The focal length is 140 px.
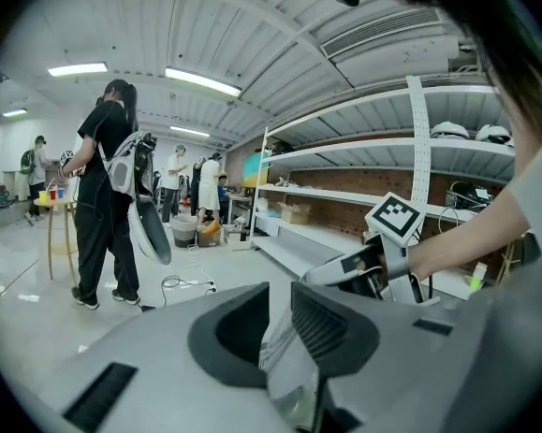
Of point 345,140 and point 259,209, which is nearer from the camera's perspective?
point 345,140

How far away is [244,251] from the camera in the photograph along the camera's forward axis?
7.163 feet

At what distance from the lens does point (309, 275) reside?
197mm

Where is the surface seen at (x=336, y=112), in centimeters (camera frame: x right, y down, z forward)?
(64.3, -103.5, 112.3)

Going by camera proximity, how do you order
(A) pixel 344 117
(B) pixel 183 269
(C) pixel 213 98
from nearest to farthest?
(A) pixel 344 117
(B) pixel 183 269
(C) pixel 213 98

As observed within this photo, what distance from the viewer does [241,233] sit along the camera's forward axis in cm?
233.1

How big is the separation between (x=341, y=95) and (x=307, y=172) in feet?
4.235

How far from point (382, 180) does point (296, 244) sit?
1.564 meters

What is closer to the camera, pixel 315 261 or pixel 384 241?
pixel 384 241

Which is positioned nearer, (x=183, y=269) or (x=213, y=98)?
(x=183, y=269)

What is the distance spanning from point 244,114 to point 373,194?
11.570ft

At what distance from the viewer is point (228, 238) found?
2.212 m

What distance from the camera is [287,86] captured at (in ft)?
6.382

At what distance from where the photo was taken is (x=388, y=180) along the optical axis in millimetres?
1218

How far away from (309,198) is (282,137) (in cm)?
106.4

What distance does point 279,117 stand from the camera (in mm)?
2680

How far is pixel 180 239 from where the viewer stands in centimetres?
182.2

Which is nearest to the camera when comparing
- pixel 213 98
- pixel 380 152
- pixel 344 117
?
pixel 380 152

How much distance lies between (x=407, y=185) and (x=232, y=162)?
17.458 ft

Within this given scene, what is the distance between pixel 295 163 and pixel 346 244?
131.5 centimetres

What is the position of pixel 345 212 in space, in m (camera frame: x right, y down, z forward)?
(0.947, -0.045, 1.650)

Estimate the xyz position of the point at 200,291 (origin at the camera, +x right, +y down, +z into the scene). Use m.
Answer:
(-0.636, 0.677, 1.126)

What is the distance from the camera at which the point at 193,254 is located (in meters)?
1.742
